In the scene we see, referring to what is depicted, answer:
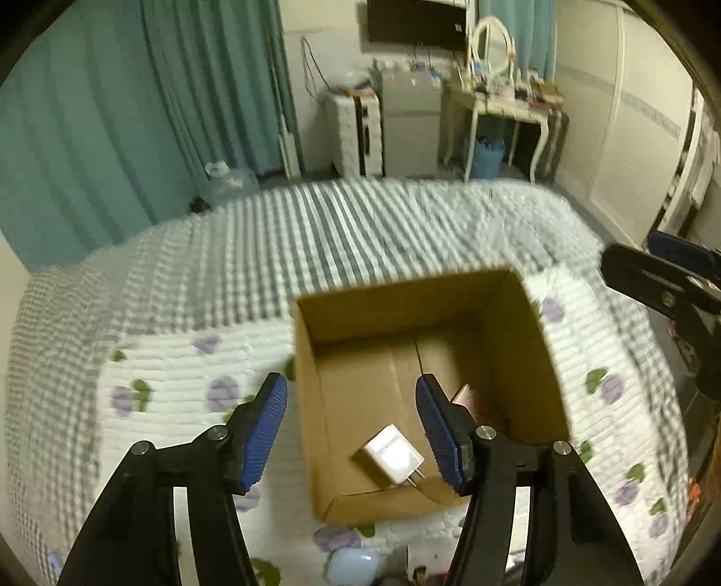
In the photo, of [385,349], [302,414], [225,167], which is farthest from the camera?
[225,167]

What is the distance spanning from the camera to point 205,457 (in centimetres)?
6.4

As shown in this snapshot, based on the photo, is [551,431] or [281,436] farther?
[281,436]

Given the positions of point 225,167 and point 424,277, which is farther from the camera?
point 225,167

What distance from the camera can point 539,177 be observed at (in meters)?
1.775

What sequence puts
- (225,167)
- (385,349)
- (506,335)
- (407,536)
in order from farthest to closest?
(225,167), (385,349), (506,335), (407,536)

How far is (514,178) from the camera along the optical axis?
180.9cm

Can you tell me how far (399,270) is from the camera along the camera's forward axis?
1.176ft

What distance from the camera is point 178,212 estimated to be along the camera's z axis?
1.524m

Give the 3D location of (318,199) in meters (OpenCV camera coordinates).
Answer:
(-0.053, -0.189, 0.451)

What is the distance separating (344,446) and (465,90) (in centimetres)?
205.8

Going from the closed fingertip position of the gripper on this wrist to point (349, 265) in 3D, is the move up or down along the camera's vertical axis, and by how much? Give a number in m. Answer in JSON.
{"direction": "up", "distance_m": 0.091}

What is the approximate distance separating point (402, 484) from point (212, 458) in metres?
0.236

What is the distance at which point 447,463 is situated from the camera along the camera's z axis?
7.4 cm

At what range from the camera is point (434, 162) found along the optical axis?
68.39 inches

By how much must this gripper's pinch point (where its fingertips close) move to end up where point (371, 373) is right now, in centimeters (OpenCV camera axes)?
(2.5, 3.6, 17.0)

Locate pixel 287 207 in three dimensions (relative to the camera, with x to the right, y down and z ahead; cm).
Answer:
(-10.5, -17.2, 44.0)

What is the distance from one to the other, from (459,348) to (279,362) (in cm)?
21.2

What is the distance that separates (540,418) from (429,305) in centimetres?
16.3

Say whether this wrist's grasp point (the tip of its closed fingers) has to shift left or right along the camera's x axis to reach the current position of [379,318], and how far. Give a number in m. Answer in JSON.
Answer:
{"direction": "right", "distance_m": 0.030}

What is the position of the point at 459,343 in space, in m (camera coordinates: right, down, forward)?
(0.132, 0.042, 0.312)

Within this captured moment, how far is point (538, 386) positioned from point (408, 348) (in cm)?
15.3

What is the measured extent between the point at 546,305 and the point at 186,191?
2.162 metres

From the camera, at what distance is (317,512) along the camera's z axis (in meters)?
0.148

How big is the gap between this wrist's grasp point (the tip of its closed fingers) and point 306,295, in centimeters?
11.4

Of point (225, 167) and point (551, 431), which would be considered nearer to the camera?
point (551, 431)

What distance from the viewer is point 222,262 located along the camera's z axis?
386mm
